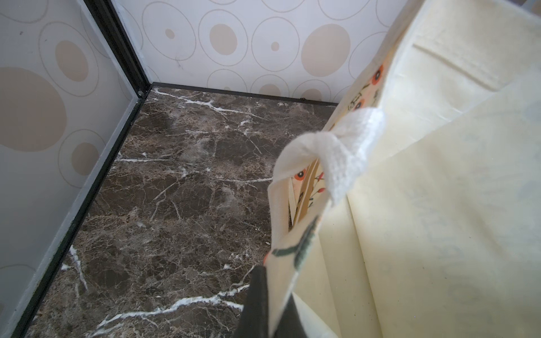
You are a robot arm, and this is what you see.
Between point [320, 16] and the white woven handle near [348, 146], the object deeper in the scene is point [320, 16].
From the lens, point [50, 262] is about 301 millimetres away.
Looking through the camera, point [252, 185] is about 351 millimetres away.
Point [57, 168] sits 312 millimetres from the camera.
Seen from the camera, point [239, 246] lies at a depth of 298 millimetres.
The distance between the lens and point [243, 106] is 448 millimetres.
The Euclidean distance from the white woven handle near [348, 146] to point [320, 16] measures 409 millimetres.
